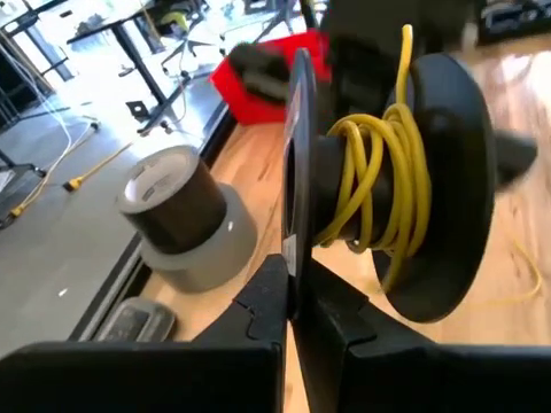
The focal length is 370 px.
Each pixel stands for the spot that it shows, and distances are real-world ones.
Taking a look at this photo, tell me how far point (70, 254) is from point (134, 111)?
1.579m

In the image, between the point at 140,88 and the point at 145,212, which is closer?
the point at 145,212

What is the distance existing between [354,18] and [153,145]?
2.681 meters

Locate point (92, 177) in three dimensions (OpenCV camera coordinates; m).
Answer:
(-1.350, -0.215, 2.643)

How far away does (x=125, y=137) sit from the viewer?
117.41 inches

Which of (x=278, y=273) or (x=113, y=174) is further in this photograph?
(x=113, y=174)

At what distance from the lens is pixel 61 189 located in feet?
8.811

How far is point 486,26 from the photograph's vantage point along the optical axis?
57.6 centimetres

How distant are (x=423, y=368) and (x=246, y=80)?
252 mm

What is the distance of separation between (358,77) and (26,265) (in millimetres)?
2476

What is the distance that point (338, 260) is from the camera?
15.60 inches

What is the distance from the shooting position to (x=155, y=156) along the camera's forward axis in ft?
1.431

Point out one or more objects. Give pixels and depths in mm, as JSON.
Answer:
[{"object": "spool", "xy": [431, 195], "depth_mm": 102}]

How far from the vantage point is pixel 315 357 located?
80mm

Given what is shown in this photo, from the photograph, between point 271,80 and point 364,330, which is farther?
point 271,80

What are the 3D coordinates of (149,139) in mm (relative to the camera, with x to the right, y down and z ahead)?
(-963, -512, 2781)

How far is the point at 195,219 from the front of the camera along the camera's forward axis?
39.3cm

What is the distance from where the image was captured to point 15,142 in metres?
3.772
